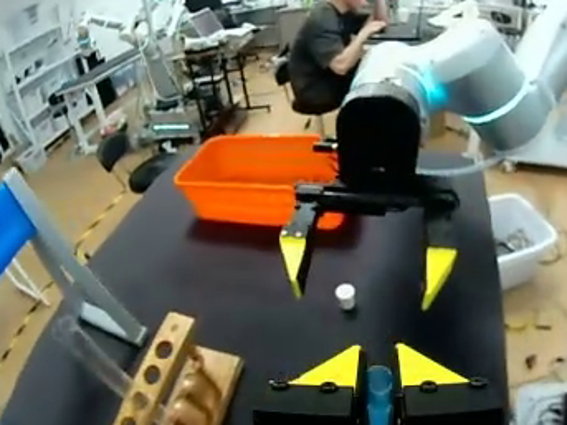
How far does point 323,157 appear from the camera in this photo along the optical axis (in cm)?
61.1

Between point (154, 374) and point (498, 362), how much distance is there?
0.373 metres

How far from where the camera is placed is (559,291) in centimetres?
109.0

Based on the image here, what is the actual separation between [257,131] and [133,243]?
2.197 metres

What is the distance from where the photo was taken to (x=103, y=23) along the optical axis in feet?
7.252

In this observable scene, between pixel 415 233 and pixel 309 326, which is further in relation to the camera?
pixel 415 233

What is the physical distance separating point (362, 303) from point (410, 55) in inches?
12.51

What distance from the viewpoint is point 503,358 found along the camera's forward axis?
1.033 ft

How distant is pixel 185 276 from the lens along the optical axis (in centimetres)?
52.2

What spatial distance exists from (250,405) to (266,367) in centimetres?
5.1

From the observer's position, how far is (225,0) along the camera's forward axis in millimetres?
4867

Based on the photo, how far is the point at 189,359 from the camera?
0.393 m

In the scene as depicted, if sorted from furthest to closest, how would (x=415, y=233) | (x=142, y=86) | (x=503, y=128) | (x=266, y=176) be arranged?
(x=142, y=86)
(x=266, y=176)
(x=415, y=233)
(x=503, y=128)

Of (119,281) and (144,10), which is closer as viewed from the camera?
(119,281)

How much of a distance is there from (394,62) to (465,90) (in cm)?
9.3

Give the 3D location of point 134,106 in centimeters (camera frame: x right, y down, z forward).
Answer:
(-182.6, -121.1, 378.4)

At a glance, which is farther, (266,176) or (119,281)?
(266,176)

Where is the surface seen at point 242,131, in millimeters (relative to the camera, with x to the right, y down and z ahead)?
(-344, -632, 2733)

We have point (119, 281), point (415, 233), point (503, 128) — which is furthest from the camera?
point (119, 281)

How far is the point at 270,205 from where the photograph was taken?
0.536 metres

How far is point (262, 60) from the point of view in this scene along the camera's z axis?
4.512 meters

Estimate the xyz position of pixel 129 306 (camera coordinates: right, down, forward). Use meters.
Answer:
(-0.246, 0.140, 0.498)

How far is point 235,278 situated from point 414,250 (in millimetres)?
260
